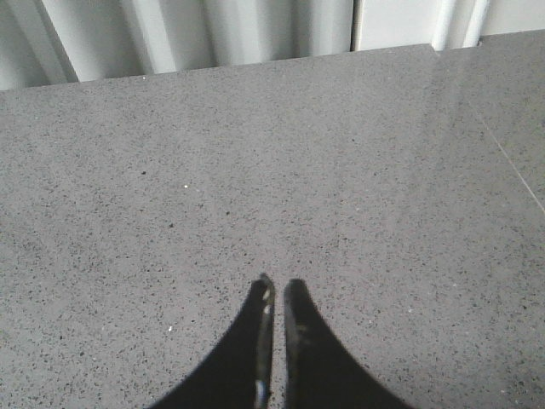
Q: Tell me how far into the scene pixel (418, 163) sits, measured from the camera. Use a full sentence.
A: Pixel (418, 163) is at a depth of 47.8 centimetres.
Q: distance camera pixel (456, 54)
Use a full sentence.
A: Along the camera's viewing axis, pixel (456, 54) is 61.9 centimetres out.
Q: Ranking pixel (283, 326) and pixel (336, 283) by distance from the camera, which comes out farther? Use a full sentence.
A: Of pixel (283, 326) and pixel (336, 283), the more distant from the viewpoint is pixel (336, 283).
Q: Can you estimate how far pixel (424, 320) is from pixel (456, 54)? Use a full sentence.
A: The distance of pixel (456, 54) from pixel (424, 320) is about 43.3 centimetres.
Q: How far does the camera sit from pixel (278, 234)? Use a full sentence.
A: In camera coordinates, pixel (278, 234) has a depth of 42.4 centimetres.
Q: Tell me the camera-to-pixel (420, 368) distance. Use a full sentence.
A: In camera coordinates, pixel (420, 368) has a depth of 33.0 centimetres.
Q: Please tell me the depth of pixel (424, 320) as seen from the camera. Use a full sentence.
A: Pixel (424, 320) sits 35.6 centimetres from the camera.
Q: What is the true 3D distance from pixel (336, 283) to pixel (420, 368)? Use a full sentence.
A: The vector from pixel (336, 283) to pixel (420, 368) has a length of 9.6 centimetres.
